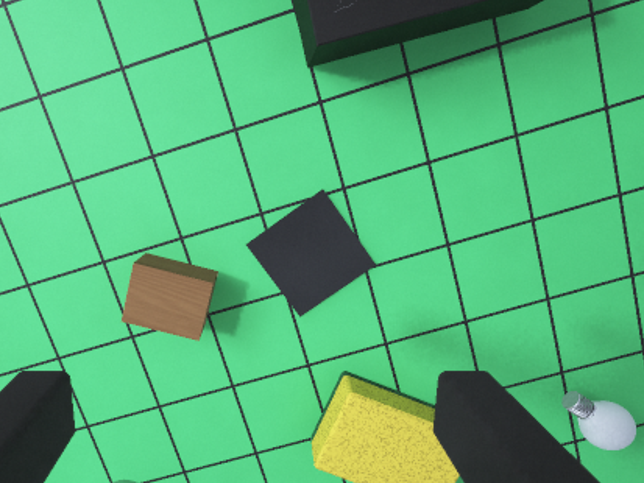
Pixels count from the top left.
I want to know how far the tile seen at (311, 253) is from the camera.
Around 328 mm
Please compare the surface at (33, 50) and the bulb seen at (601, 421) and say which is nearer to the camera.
The surface at (33, 50)
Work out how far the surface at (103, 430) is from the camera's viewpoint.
Around 337 mm
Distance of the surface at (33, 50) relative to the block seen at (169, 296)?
Around 171 mm
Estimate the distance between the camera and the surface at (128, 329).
Around 326 mm
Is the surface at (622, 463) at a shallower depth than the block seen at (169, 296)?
No
